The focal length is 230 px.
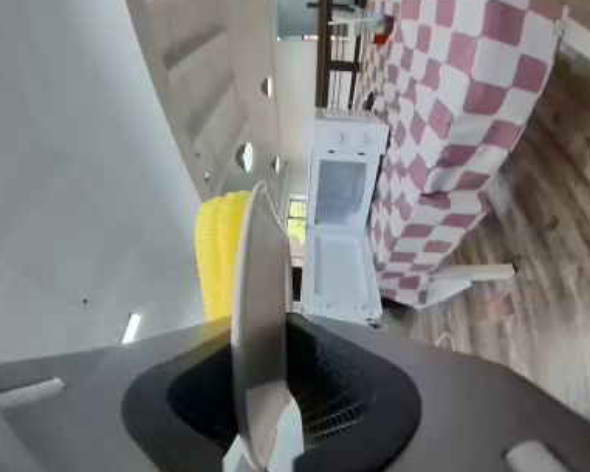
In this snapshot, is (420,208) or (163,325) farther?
(163,325)

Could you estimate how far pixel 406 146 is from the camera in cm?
57.0

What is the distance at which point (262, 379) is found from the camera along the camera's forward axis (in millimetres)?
95

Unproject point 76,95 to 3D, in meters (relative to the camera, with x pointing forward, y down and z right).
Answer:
(1.230, -1.092, -1.802)

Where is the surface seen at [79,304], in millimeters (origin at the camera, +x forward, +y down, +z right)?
(2160, 926, -2525)

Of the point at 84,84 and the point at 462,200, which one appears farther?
the point at 84,84

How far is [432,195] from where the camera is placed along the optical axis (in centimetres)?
52.3

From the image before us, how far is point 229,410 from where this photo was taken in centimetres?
8.5

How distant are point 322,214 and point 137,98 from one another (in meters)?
1.638

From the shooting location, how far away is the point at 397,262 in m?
0.781

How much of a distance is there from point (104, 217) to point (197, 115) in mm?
2531

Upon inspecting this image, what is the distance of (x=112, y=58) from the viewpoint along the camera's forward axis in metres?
1.047

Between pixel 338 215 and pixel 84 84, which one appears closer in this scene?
pixel 338 215

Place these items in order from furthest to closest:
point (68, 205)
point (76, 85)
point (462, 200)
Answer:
point (68, 205), point (76, 85), point (462, 200)

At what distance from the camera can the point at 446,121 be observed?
37.4 centimetres

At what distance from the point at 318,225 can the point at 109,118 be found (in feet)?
6.460

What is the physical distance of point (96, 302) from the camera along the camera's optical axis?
2.407 meters

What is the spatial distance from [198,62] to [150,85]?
10.250 ft

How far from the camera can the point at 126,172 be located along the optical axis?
2.020 meters

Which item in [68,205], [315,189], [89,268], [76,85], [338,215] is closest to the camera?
[315,189]

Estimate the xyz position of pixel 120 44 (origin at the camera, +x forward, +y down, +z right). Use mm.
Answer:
(977, -1233, -1161)

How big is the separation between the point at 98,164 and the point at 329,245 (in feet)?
8.316
